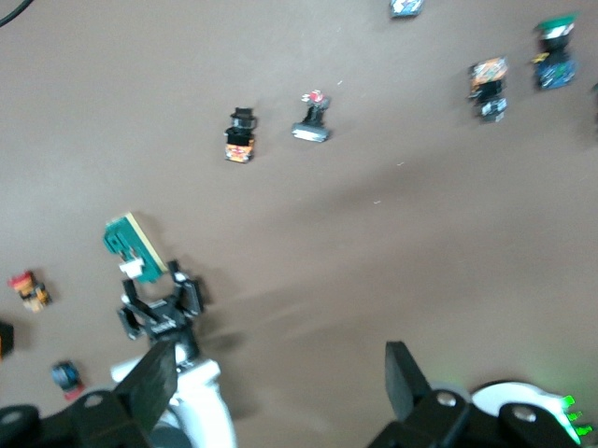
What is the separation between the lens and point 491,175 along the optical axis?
1.702 ft

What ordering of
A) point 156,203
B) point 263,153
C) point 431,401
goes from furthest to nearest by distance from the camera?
1. point 156,203
2. point 263,153
3. point 431,401

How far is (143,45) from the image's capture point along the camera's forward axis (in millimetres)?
508

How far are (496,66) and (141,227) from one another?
58.4cm

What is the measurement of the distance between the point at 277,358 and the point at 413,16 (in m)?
0.608

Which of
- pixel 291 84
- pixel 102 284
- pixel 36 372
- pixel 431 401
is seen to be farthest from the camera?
pixel 36 372

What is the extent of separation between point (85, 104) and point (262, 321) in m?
0.462

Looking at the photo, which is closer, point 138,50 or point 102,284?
point 138,50

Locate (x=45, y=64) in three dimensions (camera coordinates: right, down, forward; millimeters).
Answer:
(-383, -241, 536)

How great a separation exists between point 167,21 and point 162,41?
27 mm

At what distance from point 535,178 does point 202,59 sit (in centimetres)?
50.4

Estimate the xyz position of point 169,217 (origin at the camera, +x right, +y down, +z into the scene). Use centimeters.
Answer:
(-22.2, -1.3, 60.9)

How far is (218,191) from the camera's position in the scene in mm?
579

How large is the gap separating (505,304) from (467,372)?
0.156 meters

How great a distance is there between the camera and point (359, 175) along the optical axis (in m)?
0.542

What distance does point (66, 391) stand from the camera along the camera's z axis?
780 millimetres

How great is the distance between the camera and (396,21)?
0.460 meters

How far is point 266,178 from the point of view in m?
0.561

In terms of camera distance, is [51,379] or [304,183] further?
[51,379]

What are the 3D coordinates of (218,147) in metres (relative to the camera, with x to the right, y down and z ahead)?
(-0.127, -0.119, 0.552)

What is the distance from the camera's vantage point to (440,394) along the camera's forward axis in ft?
0.361

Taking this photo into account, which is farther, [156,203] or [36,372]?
[36,372]

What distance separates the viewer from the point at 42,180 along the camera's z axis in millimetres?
611
